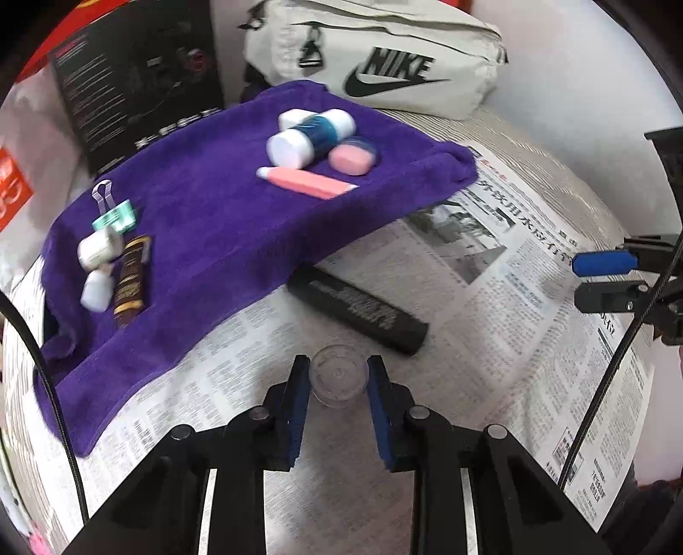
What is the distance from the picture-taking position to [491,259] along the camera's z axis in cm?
16.5

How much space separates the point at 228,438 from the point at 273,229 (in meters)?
0.10

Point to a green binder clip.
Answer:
(113,216)

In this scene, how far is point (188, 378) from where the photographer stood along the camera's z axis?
12.1 centimetres

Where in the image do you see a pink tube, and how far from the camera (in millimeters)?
[305, 182], 174 millimeters

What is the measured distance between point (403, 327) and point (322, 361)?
45 millimetres

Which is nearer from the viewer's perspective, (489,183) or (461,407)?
(461,407)

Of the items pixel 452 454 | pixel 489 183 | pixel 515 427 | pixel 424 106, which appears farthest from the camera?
pixel 424 106

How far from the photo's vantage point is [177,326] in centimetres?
11.2

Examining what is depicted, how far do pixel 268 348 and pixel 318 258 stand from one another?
0.196 ft

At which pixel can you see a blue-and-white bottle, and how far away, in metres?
(310, 137), 0.174 metres

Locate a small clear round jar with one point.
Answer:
[337, 380]

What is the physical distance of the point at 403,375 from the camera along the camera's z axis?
0.13m

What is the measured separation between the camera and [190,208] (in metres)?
0.18

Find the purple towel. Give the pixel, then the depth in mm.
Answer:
(222,205), 177 mm

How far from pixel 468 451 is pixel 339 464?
0.07 meters

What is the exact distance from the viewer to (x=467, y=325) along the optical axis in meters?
0.14

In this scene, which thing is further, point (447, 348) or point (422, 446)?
point (447, 348)

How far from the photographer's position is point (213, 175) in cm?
19.7

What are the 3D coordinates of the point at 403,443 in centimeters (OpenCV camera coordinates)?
(2.0, 4.5, 6.9)

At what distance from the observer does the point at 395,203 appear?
16.0cm

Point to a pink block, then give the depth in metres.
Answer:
(350, 160), 0.183 metres

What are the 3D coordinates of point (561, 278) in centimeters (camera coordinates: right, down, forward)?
(18.2, -1.4, 15.5)
